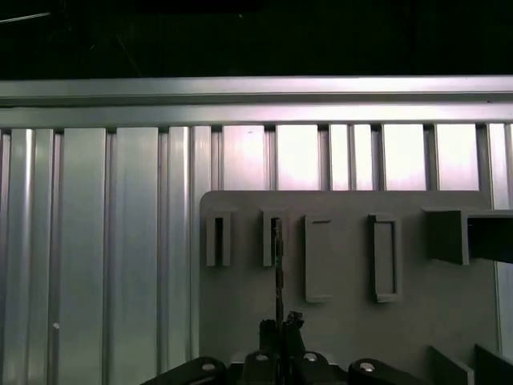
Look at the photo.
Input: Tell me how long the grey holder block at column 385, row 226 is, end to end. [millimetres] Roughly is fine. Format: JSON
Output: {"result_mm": 58}
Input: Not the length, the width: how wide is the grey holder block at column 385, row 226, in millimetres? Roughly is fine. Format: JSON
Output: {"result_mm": 19}
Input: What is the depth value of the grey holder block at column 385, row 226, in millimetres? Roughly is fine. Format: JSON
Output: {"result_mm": 216}
